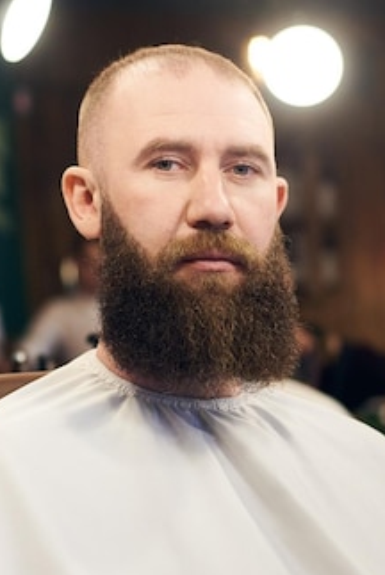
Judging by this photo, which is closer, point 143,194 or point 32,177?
point 143,194

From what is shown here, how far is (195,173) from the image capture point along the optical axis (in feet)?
5.18

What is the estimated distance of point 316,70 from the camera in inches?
130

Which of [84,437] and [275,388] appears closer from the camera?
[84,437]

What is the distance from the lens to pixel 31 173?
798 centimetres

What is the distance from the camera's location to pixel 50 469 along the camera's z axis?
1453 millimetres

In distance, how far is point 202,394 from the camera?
164cm

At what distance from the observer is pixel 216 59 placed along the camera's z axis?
1668 millimetres

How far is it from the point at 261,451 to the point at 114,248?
0.31 metres

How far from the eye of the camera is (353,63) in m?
8.12

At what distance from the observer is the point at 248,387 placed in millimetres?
1688

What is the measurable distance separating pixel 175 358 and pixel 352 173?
6.63 m

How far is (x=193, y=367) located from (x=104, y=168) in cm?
28

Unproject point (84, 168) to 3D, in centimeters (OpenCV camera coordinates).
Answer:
(-14, -16, 171)

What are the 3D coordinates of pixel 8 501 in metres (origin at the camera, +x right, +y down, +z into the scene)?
(-0.20, 0.23, 1.40)

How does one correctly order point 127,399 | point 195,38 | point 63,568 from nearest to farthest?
point 63,568 < point 127,399 < point 195,38

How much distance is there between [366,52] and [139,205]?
6.79 metres

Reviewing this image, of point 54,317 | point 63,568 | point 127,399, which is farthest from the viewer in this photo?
point 54,317

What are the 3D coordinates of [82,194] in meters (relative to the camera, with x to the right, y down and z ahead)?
(-0.15, -0.12, 1.71)

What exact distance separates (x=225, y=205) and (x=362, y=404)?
3.03 m

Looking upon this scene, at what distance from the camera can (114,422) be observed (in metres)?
1.56

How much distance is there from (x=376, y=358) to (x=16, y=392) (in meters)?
2.97

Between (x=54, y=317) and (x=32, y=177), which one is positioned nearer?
(x=54, y=317)
